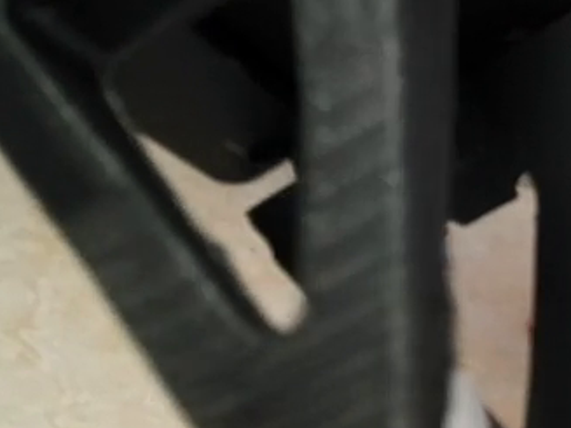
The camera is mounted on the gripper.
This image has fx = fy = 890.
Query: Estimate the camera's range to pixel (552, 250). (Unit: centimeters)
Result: Roughly 12.2 cm from the viewpoint.
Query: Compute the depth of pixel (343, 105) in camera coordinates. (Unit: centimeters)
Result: It's roughly 7.3 cm from the lens.
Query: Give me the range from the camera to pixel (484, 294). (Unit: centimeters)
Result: It's roughly 54.3 cm from the lens.
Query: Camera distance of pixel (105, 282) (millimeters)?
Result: I'd say 83 mm.
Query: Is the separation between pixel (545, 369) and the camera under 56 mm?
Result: No
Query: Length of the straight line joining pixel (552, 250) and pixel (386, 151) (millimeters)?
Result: 60 mm or so.
